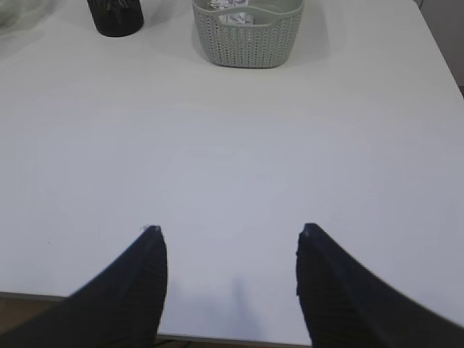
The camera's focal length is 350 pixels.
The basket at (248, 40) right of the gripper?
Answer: Yes
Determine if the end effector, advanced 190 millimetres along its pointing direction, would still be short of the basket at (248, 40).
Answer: Yes
